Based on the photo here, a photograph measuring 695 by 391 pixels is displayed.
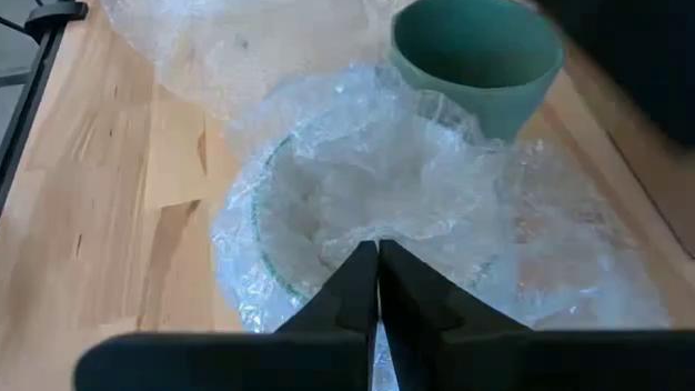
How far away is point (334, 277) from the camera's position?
0.078 metres

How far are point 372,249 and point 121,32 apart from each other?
39.3 cm

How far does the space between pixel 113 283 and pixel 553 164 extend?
299 millimetres

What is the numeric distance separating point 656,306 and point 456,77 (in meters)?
0.178

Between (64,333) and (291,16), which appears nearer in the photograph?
(64,333)

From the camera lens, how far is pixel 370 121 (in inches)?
6.09

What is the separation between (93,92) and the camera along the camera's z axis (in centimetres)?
31.2

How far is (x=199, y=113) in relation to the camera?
293 millimetres

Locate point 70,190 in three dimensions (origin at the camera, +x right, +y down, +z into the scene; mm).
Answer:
(-198, -4, 255)

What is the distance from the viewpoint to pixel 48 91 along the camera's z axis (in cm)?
31.5

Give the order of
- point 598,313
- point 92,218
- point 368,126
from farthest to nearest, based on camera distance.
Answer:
point 92,218 → point 598,313 → point 368,126

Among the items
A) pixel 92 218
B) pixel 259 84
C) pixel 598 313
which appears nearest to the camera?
pixel 598 313

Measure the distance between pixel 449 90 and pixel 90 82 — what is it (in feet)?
1.047

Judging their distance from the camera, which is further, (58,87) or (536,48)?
(58,87)

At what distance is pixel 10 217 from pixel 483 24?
1.099 ft

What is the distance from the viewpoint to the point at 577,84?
29.6cm

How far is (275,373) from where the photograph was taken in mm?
34

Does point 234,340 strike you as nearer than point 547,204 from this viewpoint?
Yes

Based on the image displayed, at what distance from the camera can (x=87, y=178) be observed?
260mm

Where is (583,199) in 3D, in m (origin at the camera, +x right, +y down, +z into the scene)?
(0.157, 0.003, 0.237)

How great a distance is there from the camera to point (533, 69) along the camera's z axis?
0.668 ft

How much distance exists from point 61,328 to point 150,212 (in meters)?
0.081

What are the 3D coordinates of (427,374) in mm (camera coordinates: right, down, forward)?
(14, 32, 63)
